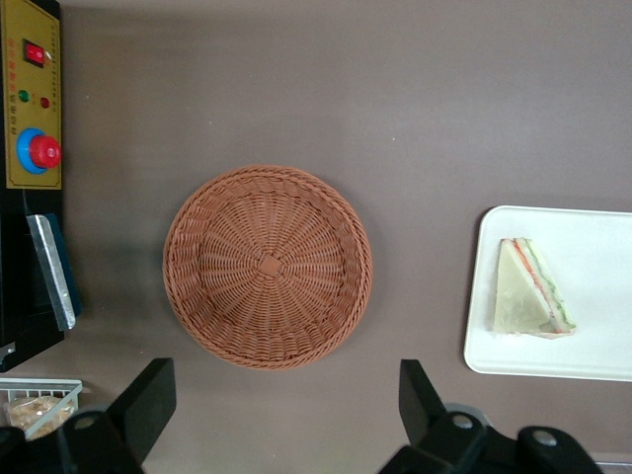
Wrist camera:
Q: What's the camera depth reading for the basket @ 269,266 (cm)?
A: 57.5 cm.
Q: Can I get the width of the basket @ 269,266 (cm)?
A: 29.2 cm.
